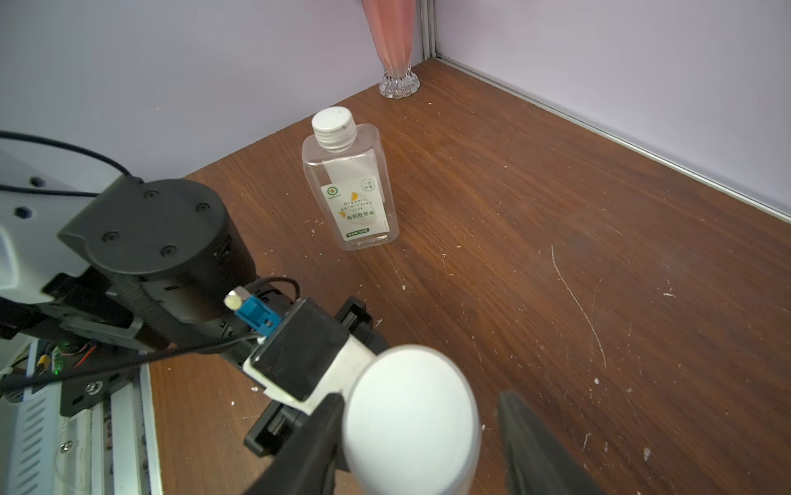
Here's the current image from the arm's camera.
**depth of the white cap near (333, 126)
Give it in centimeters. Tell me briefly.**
Around 25.7 centimeters.

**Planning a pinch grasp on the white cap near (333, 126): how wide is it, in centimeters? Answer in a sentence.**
I'd say 3.9 centimeters.

